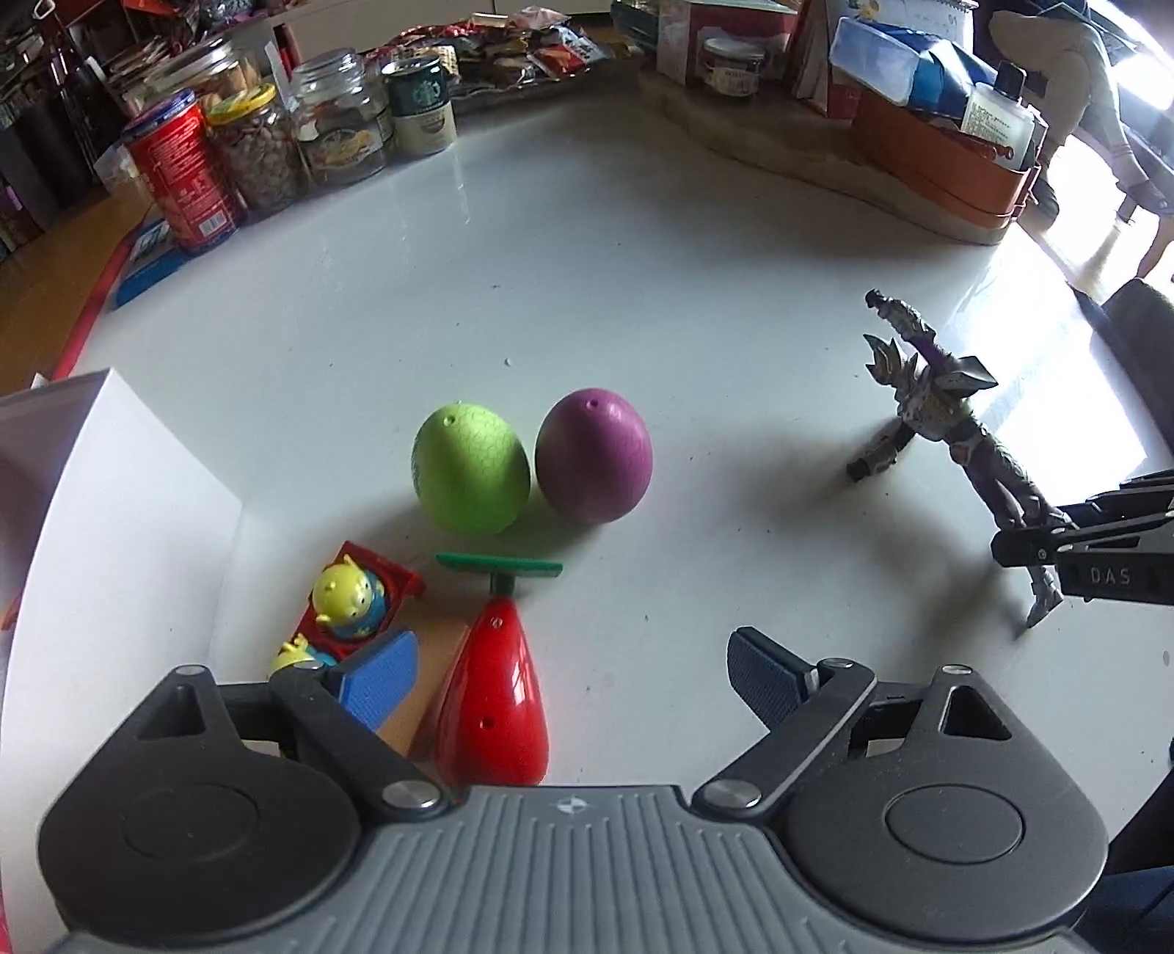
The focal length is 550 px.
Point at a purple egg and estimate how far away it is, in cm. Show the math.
Location: (594, 455)
Opposite edges: (535, 456), (653, 456)
Apparent size = 653 − 535 = 118 px
Actual size ≈ 4.4 cm
Distance from the camera = focal length × actual size / apparent size = 550 × 4.4 / 118 = 20.5 cm
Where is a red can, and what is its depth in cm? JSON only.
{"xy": [187, 176], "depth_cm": 30.3}
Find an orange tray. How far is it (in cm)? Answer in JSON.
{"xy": [946, 169], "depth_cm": 28.1}
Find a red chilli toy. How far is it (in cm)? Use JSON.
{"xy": [491, 704], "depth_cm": 17.3}
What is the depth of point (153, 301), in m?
0.351
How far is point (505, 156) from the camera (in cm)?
39.5
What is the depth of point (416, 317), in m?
0.306
